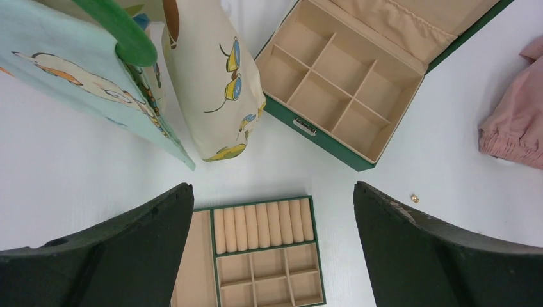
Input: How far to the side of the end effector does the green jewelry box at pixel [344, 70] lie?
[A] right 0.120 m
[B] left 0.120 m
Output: [A] right 0.120 m
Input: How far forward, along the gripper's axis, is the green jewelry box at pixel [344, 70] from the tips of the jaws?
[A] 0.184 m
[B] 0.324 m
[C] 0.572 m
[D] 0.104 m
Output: [B] 0.324 m
